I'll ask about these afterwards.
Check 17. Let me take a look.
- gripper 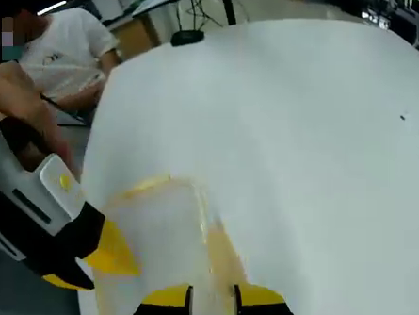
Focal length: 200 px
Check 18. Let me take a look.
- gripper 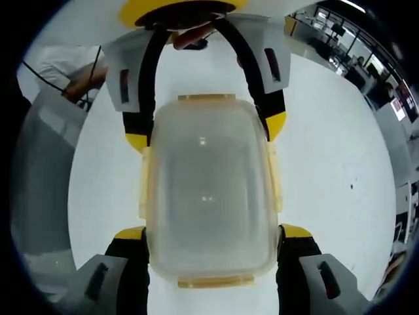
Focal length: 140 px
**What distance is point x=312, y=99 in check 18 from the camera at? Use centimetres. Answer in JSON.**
{"result_cm": 24.9}

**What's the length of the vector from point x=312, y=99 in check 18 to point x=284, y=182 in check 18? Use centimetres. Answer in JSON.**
{"result_cm": 24.0}

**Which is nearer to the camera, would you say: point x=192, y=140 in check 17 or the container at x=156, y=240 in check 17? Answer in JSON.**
{"result": "container at x=156, y=240 in check 17"}

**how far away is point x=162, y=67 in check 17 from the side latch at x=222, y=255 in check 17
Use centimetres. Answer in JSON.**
{"result_cm": 43.2}

